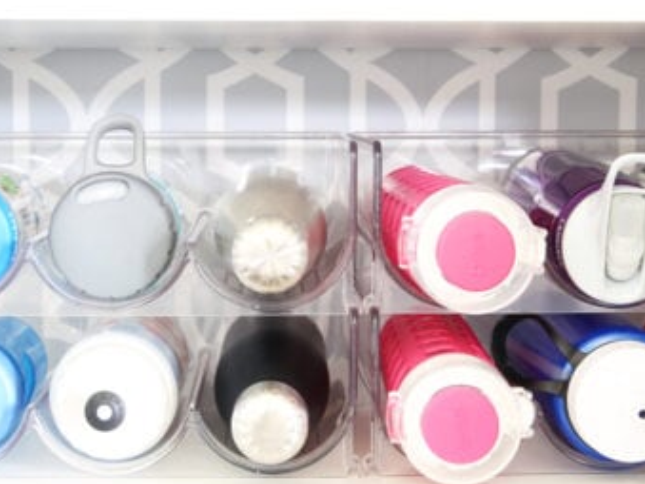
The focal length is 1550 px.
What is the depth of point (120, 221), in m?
0.857
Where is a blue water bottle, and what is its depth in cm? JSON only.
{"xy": [596, 383], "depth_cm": 87.0}
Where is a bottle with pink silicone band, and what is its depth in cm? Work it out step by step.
Position in the image: (449, 401)
Endpoints: (396, 317), (495, 473)
Span in the image = √((495 - 396)² + (473 - 317)²) = 185 px
True span ≈ 10.2 cm
Depth = focal length × true span / span in the image = 1550 × 10.2 / 185 = 85.5 cm
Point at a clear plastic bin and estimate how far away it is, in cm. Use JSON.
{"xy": [77, 180], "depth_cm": 87.2}
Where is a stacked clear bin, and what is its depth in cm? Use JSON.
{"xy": [594, 307], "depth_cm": 87.7}
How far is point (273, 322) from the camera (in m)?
0.913
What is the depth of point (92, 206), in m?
0.856
